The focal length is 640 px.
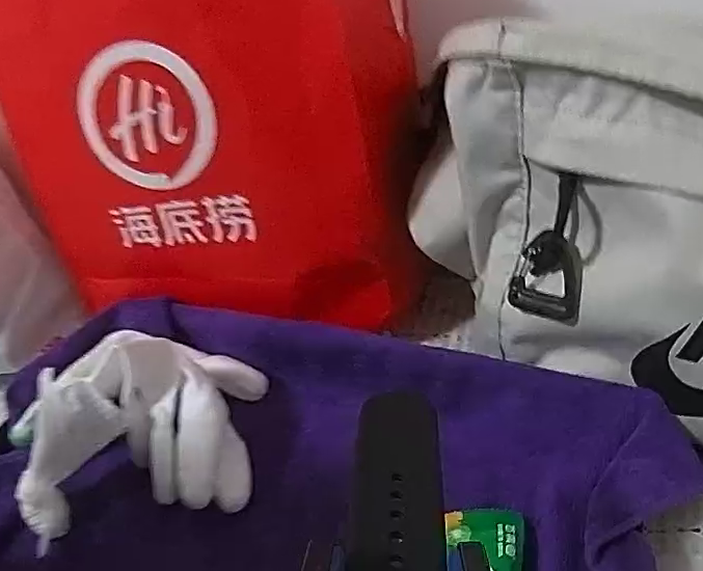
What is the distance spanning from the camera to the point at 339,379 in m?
0.334

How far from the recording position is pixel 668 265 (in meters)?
0.234

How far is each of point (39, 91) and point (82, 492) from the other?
0.746 ft

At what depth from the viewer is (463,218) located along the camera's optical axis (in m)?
0.315

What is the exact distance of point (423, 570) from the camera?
11.4 centimetres

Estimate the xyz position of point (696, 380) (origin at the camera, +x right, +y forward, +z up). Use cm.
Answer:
(14.5, 24.1, -3.6)

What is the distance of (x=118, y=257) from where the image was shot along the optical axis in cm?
38.8

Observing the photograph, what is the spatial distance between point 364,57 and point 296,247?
4.21 inches

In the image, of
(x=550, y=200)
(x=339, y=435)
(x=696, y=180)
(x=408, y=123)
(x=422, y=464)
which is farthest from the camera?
(x=408, y=123)

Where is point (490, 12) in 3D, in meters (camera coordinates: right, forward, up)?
(0.081, 0.362, 0.170)

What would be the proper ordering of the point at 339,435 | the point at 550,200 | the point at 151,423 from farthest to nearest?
the point at 339,435
the point at 151,423
the point at 550,200

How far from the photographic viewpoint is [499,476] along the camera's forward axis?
0.273m

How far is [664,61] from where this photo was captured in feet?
0.724

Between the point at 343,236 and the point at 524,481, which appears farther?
the point at 343,236

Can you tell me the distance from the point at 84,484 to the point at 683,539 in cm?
30.2

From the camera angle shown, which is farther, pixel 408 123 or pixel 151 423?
pixel 408 123

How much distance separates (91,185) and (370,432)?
0.282 meters

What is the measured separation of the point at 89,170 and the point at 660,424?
13.02 inches

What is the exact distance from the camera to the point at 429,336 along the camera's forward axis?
0.379 meters

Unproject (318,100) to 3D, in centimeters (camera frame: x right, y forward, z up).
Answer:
(-1.6, 29.6, 8.9)

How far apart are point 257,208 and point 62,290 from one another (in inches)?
7.65

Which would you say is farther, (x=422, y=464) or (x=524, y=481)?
(x=524, y=481)

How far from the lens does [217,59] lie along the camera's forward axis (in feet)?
0.964
